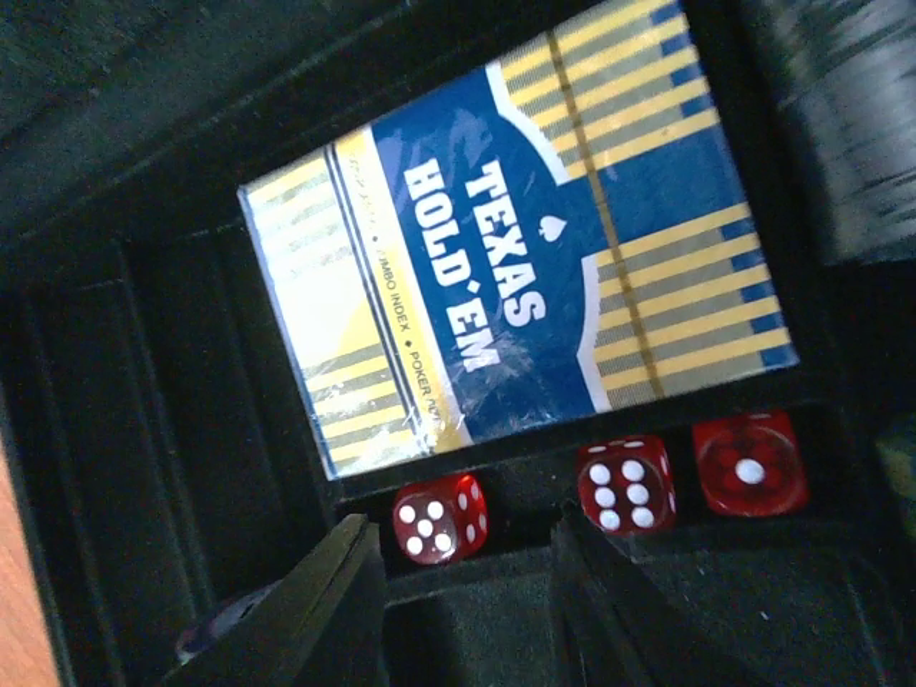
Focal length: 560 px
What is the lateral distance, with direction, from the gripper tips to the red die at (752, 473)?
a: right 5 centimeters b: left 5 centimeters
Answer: a
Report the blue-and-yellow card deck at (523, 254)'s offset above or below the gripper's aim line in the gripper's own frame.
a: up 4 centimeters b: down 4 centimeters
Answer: a
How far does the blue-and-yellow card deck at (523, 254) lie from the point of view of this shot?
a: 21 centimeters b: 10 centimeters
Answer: b
